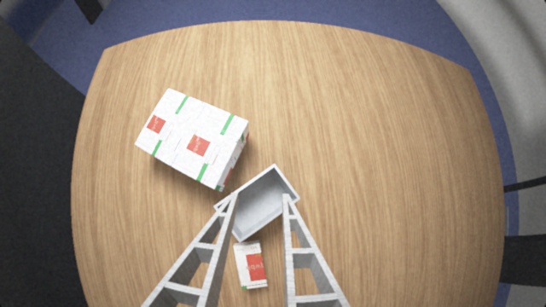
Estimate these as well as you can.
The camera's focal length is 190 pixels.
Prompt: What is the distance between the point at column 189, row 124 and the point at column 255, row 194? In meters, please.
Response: 0.11

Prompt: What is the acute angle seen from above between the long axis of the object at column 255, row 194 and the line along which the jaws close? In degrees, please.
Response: 38

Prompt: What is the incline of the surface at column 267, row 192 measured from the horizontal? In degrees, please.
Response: 0

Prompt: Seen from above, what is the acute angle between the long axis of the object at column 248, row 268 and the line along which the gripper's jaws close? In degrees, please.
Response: 80

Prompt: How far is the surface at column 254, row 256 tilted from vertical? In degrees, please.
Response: 90

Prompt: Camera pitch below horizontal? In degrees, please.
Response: 75

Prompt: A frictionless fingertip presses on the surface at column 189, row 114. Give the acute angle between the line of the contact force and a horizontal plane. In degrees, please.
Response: 90

